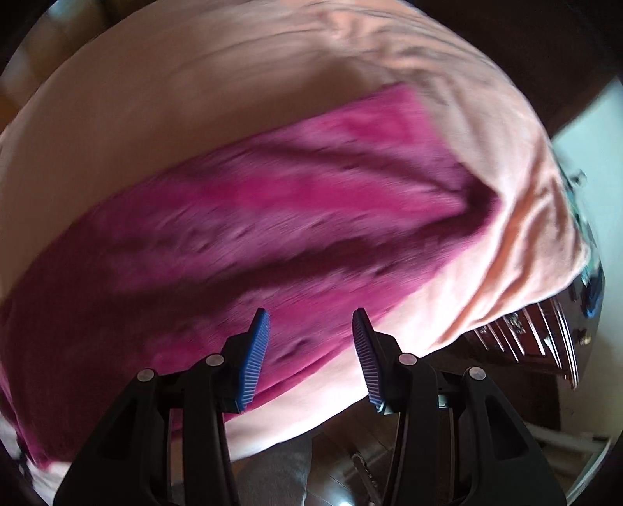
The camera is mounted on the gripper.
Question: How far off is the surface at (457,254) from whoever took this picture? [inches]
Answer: 8.3 inches

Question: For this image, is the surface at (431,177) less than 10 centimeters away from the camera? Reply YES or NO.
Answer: NO

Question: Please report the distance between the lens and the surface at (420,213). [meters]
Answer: 0.209 meters

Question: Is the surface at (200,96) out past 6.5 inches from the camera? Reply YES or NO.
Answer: YES

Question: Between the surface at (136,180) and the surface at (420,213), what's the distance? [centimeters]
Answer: 29.5 centimeters

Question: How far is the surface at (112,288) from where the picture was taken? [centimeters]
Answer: 16.0 centimeters

